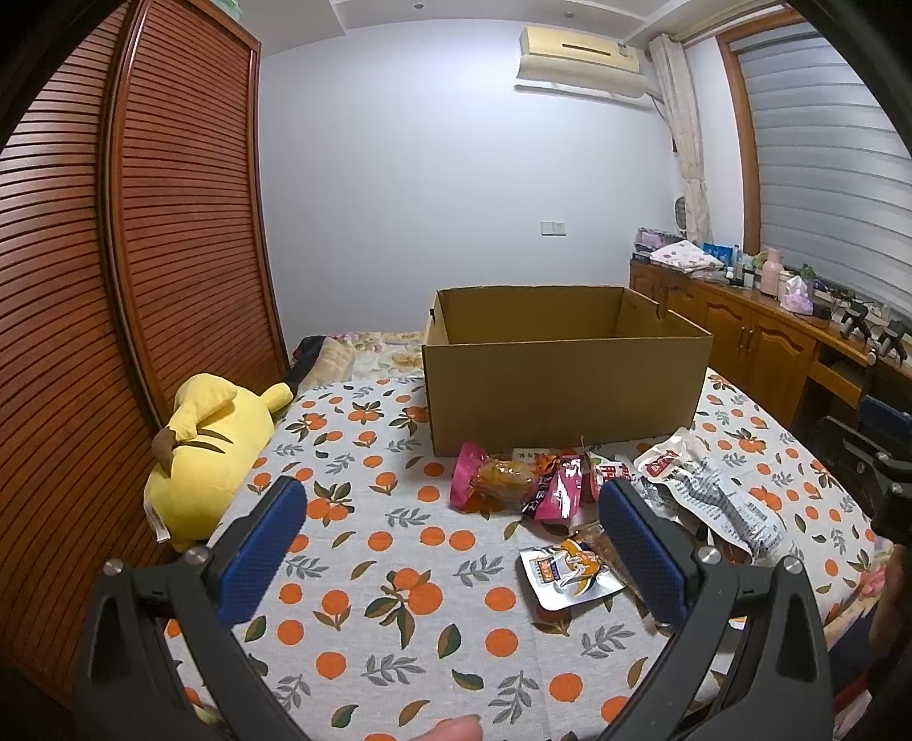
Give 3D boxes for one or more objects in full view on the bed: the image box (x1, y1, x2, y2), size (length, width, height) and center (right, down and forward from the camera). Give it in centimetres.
white snack packet: [519, 537, 626, 611], [6.4, 4.8, 1.9], [8.2, 14.1, 20.5] cm
pink snack bag: [522, 456, 583, 520], [6.5, 3.8, 3.1], [8.9, 10.5, 27.0] cm
pink snack bag: [450, 442, 557, 511], [8.1, 4.7, 3.4], [4.0, 9.8, 28.7] cm

